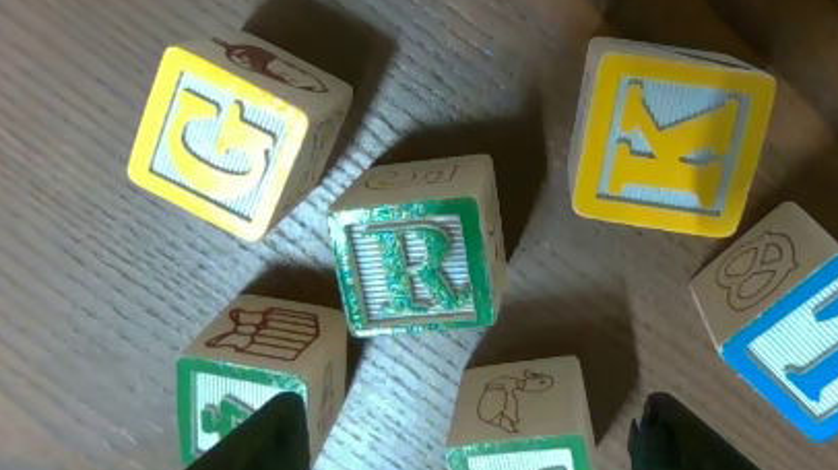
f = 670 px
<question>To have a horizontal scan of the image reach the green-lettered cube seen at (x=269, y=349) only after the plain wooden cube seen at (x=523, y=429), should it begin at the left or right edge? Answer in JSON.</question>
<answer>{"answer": "right"}</answer>
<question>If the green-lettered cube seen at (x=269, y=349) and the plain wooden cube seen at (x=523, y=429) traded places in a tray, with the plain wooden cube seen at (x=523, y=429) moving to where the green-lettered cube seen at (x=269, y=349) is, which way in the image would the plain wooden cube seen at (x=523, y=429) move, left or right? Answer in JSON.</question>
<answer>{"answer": "left"}</answer>
